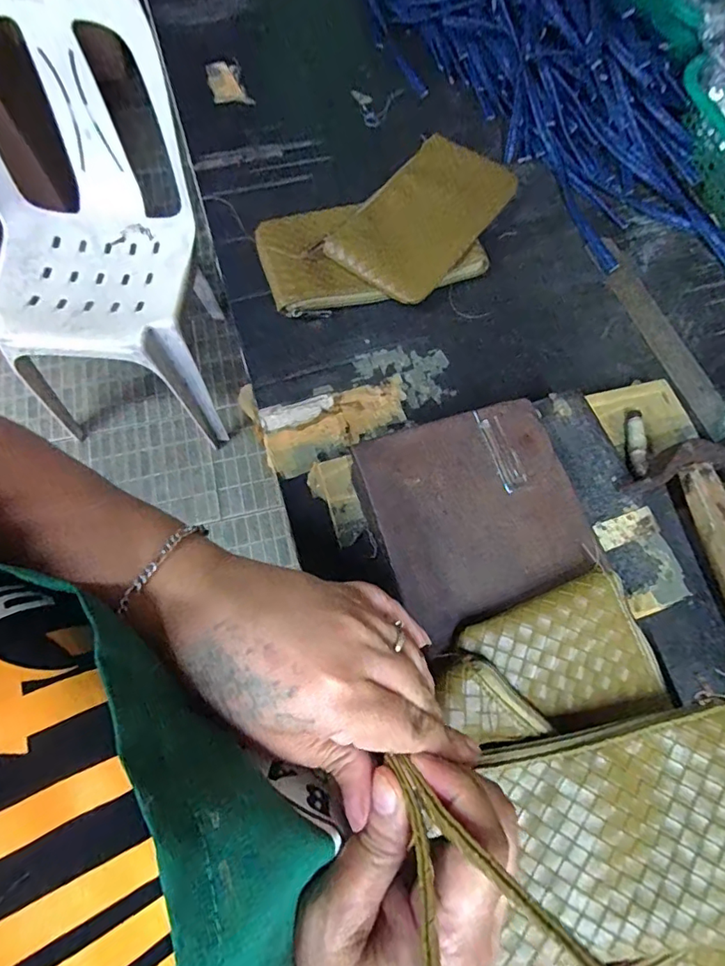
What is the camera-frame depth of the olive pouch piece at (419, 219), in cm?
50.4
